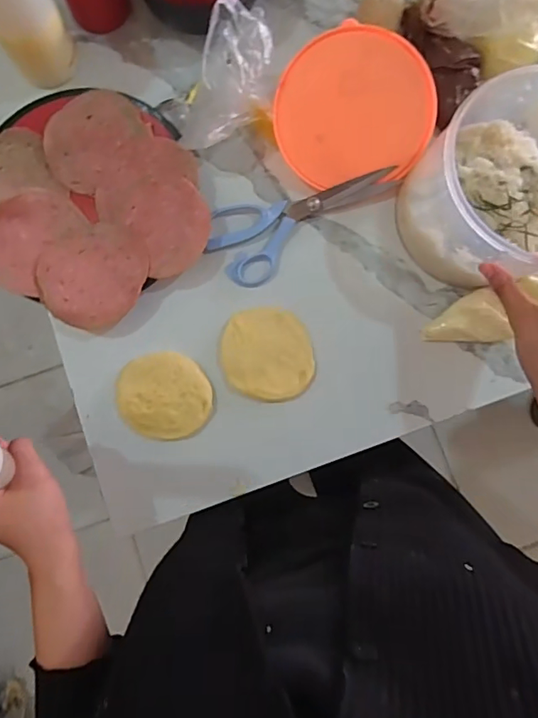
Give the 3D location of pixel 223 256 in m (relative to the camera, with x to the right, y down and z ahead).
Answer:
(-0.045, -0.102, 0.479)

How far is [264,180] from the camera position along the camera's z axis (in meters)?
0.49

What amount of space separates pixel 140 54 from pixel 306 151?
0.704ft

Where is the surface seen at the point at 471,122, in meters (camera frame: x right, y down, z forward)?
(0.189, -0.222, 0.455)

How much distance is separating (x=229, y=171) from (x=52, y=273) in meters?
0.20

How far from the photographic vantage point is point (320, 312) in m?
0.49

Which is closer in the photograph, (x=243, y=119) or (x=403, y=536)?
(x=403, y=536)

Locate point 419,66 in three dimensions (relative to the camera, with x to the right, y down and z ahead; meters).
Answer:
(0.139, -0.270, 0.437)

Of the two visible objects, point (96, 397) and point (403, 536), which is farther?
point (96, 397)

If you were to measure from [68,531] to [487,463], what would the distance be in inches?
49.54

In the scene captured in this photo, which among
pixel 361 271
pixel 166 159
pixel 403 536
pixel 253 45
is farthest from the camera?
pixel 361 271

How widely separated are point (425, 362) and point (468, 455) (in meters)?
1.04

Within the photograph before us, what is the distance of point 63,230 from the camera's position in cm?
46.1

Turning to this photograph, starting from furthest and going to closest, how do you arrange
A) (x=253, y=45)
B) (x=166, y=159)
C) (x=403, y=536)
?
(x=166, y=159) → (x=253, y=45) → (x=403, y=536)

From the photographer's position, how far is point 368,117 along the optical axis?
45.0 centimetres

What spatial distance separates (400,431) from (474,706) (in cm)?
28.5

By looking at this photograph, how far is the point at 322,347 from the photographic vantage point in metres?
0.49

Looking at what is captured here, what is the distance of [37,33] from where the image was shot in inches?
15.84

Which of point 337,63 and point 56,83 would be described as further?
point 56,83

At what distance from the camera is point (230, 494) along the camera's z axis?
1.606 ft

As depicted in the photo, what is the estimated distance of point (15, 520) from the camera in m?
0.34

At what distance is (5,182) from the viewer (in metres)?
0.44

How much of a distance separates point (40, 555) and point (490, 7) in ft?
1.91
